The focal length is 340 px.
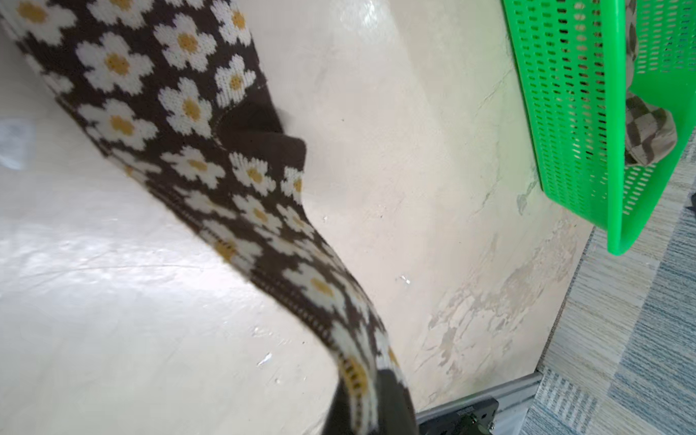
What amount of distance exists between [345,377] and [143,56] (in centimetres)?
13.1

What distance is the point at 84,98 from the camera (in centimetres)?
12.9

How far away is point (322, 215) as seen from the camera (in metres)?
0.220

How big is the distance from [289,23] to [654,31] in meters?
0.455

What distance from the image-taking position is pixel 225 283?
7.81 inches

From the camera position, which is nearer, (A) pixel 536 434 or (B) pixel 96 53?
(B) pixel 96 53

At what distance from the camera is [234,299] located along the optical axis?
20.5 centimetres

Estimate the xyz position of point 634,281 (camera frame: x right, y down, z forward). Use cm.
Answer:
(51.9, 10.8, 57.9)

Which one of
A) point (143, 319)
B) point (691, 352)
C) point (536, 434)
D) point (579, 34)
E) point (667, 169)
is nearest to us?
point (143, 319)

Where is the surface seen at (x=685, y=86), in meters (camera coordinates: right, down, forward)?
(0.427, -0.154, 0.383)

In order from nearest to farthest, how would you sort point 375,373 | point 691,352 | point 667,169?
point 375,373 < point 667,169 < point 691,352

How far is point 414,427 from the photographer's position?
0.076 m

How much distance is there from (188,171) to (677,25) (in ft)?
1.707

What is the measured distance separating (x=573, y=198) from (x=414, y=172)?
0.204 metres

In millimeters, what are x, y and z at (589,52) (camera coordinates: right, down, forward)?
(162, -104, 208)

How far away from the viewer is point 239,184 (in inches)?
5.60

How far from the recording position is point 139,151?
13.2cm

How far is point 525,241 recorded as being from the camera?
40.9 centimetres

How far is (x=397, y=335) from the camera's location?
0.307m

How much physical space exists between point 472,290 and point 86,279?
326mm

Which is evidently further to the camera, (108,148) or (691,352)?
(691,352)

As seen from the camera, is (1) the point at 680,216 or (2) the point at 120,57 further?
(1) the point at 680,216

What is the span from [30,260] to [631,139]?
1.647ft
